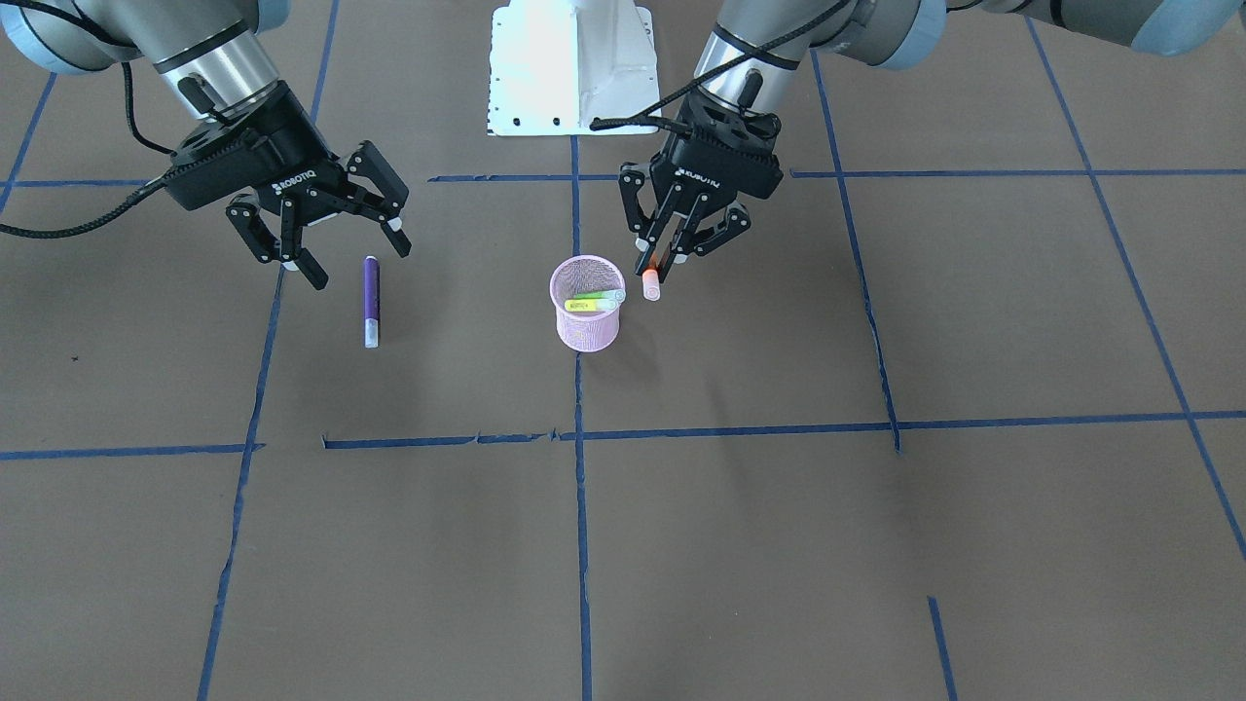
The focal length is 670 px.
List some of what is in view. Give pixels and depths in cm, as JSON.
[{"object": "purple highlighter pen", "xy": [372, 288], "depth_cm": 89.6}]
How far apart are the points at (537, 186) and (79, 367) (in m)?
0.63
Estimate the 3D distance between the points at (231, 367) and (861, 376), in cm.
81.0
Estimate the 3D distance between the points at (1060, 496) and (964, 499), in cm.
12.6
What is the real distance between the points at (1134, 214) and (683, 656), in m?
0.93
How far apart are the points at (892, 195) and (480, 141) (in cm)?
62.6
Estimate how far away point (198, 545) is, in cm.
76.7
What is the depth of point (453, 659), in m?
0.72
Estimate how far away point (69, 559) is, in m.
0.75
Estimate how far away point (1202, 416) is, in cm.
88.4
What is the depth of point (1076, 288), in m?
0.96
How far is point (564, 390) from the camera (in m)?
0.86
